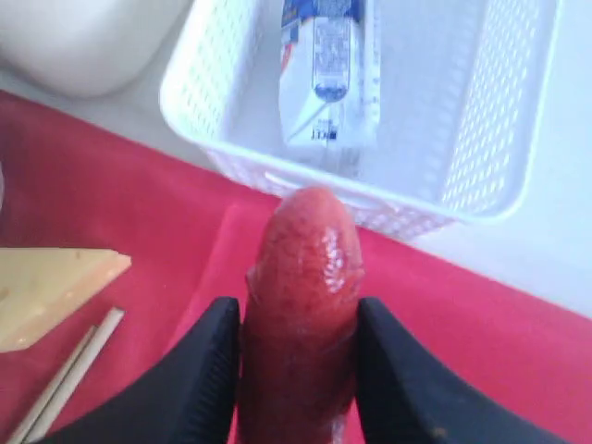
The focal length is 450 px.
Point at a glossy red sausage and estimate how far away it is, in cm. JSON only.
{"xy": [297, 388], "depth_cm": 9.7}
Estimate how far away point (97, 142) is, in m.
0.259
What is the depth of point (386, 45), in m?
0.282
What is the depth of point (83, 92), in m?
0.266
